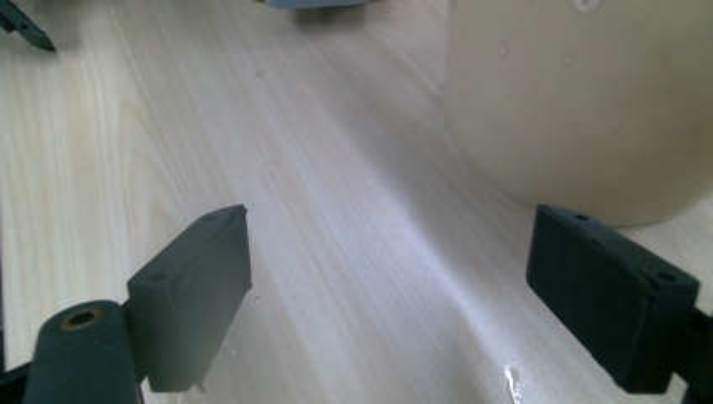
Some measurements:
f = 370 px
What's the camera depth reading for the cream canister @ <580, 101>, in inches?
4.3 inches
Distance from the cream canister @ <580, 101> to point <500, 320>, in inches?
3.3 inches
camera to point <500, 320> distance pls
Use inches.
5.6 inches
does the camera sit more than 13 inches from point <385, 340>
no
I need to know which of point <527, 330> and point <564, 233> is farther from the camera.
point <527, 330>
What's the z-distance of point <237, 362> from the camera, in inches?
5.6 inches
